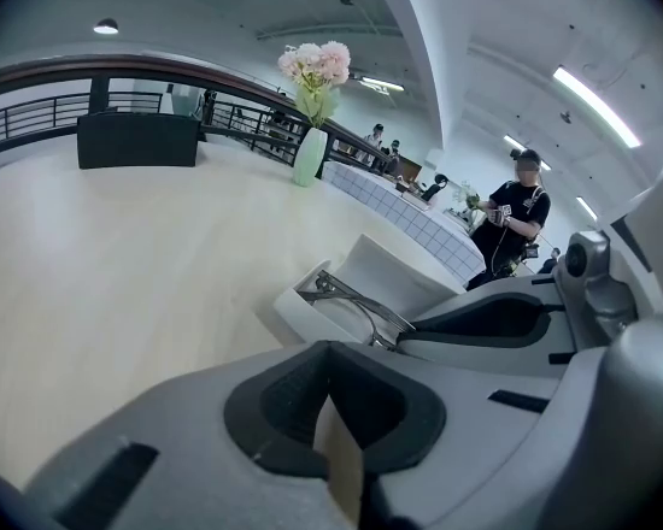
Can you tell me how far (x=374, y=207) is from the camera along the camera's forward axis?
3.234 ft

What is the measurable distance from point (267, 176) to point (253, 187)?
8.7cm

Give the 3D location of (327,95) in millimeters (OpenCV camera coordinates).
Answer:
(-6, -315, 260)

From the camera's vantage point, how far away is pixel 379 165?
6.931 ft

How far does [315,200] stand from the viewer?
341 millimetres

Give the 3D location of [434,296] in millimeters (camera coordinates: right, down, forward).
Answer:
(95, 31, 156)

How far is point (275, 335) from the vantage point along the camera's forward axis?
0.12 m

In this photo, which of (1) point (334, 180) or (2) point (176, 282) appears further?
(1) point (334, 180)

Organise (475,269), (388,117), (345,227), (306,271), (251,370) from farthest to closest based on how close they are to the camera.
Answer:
(388,117), (475,269), (345,227), (306,271), (251,370)

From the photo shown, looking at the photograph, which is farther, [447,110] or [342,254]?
[447,110]

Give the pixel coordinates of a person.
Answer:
(518,223)

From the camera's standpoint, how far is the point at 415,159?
424.8cm

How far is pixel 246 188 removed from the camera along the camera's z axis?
0.853 ft

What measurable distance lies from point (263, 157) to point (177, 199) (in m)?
0.38

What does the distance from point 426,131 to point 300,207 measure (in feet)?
18.16

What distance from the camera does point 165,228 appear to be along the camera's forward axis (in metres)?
0.13

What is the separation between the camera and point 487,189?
3.59m

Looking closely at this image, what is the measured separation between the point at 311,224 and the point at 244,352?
196 millimetres
